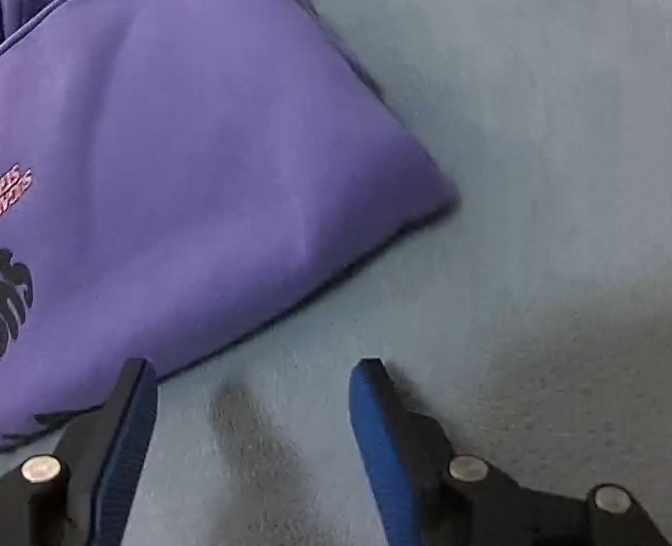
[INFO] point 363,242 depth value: 13.2 centimetres
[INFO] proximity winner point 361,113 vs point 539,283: point 539,283
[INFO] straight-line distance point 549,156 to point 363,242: 5.4 centimetres
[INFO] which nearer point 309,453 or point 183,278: point 309,453
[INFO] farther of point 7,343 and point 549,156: point 7,343
